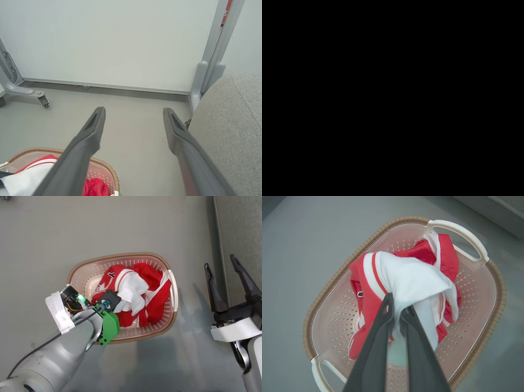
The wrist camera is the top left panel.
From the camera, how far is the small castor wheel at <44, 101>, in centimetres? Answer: about 69.0 centimetres
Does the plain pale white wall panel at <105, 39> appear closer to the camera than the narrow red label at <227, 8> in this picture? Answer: nope
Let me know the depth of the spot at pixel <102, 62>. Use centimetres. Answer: about 67.0 centimetres
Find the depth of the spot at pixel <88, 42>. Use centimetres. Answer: about 62.2 centimetres
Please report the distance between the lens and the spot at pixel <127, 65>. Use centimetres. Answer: about 65.7 centimetres
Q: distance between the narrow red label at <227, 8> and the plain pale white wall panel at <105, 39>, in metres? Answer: about 0.450 metres
